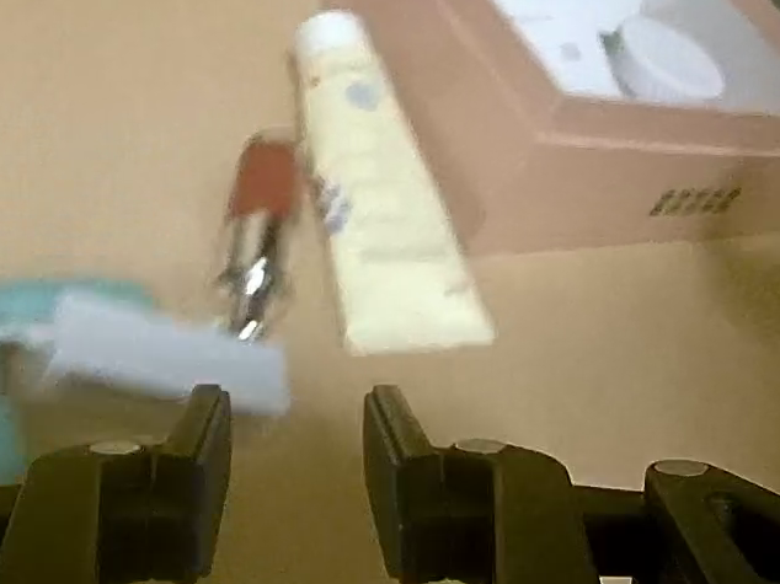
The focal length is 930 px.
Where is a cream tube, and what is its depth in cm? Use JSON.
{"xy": [383, 197], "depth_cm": 28.9}
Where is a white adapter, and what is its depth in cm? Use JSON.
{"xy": [156, 357], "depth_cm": 21.0}
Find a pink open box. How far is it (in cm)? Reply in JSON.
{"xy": [683, 180], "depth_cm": 32.0}
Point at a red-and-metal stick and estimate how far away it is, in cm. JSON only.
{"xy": [260, 210], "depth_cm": 26.7}
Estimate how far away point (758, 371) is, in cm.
31.2
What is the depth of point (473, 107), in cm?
30.3
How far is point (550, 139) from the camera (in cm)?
27.6
